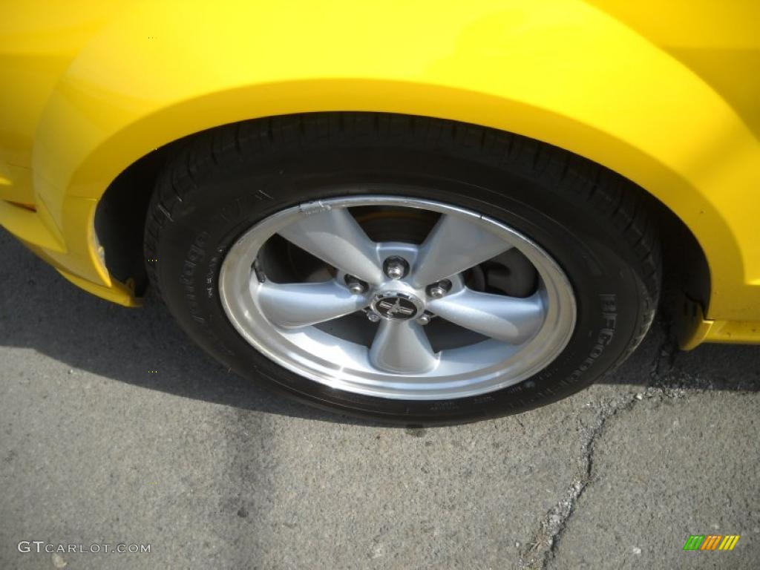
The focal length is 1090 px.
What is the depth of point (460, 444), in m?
1.621
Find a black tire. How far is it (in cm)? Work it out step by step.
Location: (418, 169)
Opposite edges: (153, 208), (658, 264)
Apparent size = sqrt((658 - 153)^2 + (264 - 208)^2) = 508 px
Real size ≈ 58.5 cm
Depth = focal length * real size / apparent size = 1090 * 58.5 / 508 = 125.5 cm
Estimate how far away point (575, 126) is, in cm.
113.9
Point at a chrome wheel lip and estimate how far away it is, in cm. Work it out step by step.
Location: (392, 384)
Opposite edges: (222, 298), (568, 338)
Apparent size = sqrt((568 - 222)^2 + (338 - 298)^2) = 348 px
Real size ≈ 47.3 cm
Depth = focal length * real size / apparent size = 1090 * 47.3 / 348 = 148.2 cm
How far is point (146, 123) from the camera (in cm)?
120.4
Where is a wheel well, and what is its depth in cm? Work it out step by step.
Location: (145, 173)
Opposite edges: (95, 214), (706, 260)
Apparent size = sqrt((706 - 95)^2 + (260 - 214)^2) = 613 px
Real size ≈ 79.5 cm
Depth = focal length * real size / apparent size = 1090 * 79.5 / 613 = 141.4 cm
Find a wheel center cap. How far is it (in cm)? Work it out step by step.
Location: (397, 306)
Opposite edges: (372, 303), (423, 308)
Apparent size = sqrt((423 - 372)^2 + (308 - 303)^2) = 51 px
Real size ≈ 6.9 cm
Depth = focal length * real size / apparent size = 1090 * 6.9 / 51 = 147.5 cm
